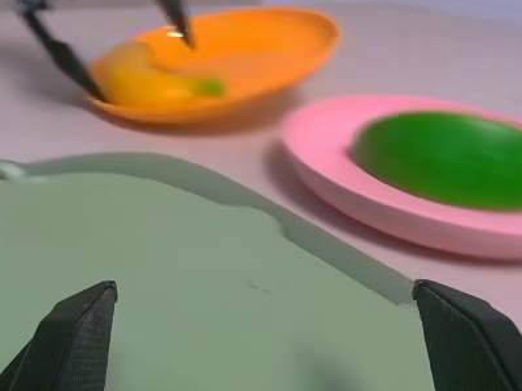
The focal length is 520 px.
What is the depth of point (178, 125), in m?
0.361
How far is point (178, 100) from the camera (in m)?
0.349
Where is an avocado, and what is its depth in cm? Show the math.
Position in the image: (459, 159)
Endpoints: (453, 205), (468, 115)
Size in the image = sqrt((468 - 453)**2 + (205 - 115)**2) = 91 px
Physical size ~ 5.0 cm
Depth = focal length * physical size / size in the image = 520 * 5.0 / 91 = 28.6 cm
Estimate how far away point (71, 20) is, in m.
0.601
